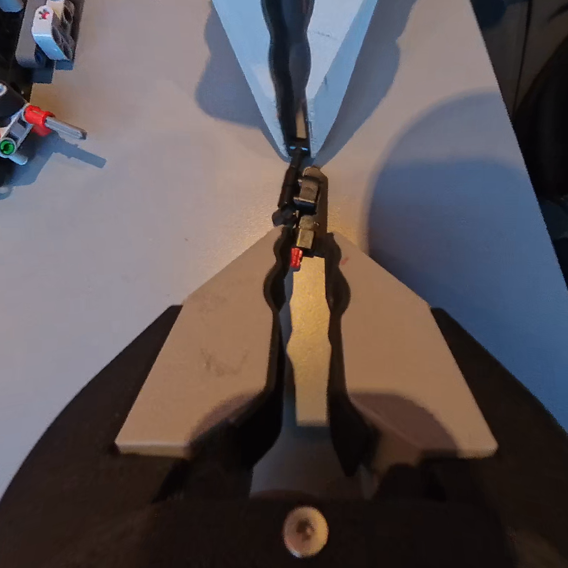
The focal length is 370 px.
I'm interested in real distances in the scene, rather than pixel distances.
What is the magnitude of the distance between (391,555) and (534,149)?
25.6 centimetres

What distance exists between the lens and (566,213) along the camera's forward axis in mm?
195

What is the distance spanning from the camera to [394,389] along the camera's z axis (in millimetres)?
73

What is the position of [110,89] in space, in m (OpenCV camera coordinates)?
(-0.078, -0.089, 0.173)

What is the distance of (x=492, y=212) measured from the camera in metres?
0.15

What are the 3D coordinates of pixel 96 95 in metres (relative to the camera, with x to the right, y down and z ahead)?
(-0.084, -0.086, 0.173)

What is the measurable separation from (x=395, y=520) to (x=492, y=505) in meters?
0.02

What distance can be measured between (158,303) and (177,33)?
13.0cm

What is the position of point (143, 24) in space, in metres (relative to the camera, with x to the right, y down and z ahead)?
(-0.066, -0.125, 0.181)

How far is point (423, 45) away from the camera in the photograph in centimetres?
17.3

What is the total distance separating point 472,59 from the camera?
0.17 m

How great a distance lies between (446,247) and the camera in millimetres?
152

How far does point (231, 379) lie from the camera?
3.05 inches

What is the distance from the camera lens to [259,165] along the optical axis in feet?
0.54

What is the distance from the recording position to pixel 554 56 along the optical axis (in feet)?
0.84
